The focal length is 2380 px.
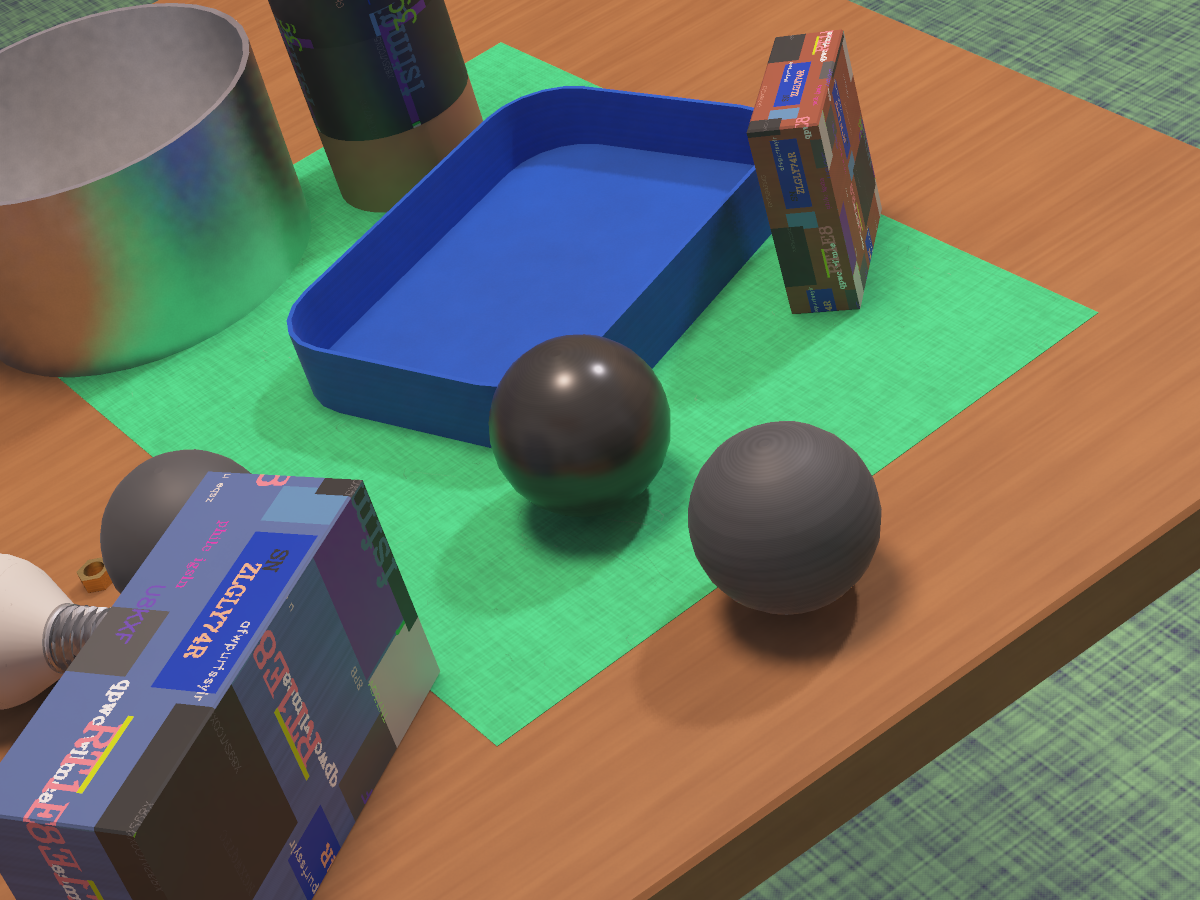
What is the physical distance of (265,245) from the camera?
1080 millimetres

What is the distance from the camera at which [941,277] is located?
3.176 feet

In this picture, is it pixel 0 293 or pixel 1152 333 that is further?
pixel 0 293

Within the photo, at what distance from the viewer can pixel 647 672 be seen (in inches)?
32.67

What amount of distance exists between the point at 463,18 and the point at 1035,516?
537 millimetres

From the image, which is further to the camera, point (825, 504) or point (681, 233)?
point (681, 233)

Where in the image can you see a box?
(815, 172)

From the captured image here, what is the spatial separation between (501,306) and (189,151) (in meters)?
0.151

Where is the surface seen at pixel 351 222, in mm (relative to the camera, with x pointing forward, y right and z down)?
(1122, -117, -107)

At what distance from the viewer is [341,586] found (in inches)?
31.20

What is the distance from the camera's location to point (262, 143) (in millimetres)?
1073

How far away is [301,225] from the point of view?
1111mm

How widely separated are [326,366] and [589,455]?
0.553 feet

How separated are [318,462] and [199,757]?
0.884 ft

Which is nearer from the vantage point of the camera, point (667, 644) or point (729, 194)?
point (667, 644)

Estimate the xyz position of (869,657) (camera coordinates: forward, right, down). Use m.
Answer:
(0.808, 0.091, 0.070)

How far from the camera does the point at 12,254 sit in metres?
1.034

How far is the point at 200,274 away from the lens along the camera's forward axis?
105.7 centimetres
